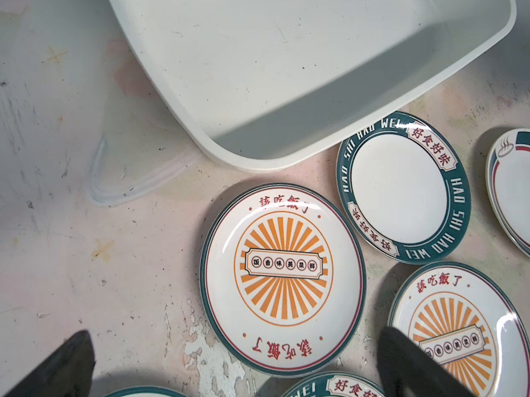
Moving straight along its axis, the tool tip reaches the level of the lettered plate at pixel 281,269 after 171 millimeters.
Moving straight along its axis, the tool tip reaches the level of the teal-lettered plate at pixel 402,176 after 266 millimeters.
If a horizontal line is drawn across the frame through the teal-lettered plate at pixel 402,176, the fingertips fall below it.
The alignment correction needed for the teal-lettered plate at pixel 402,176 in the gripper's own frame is 213 millimeters to the right and 92 millimeters down.
